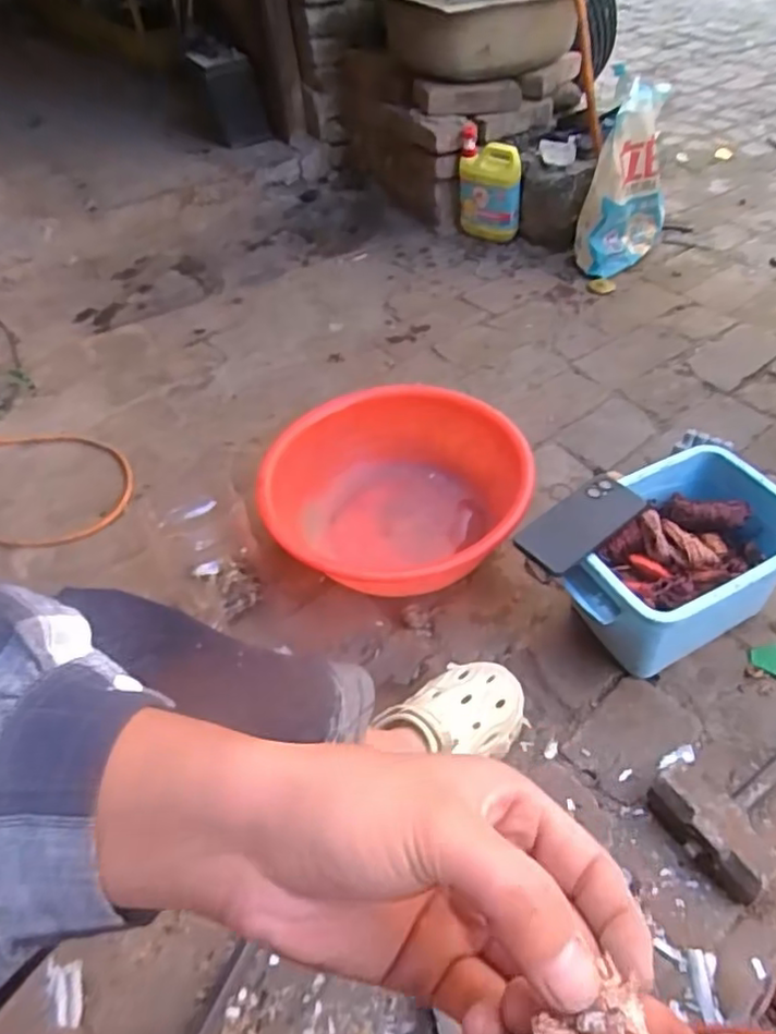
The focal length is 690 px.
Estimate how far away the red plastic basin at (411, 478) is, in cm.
97.0
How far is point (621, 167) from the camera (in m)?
1.384
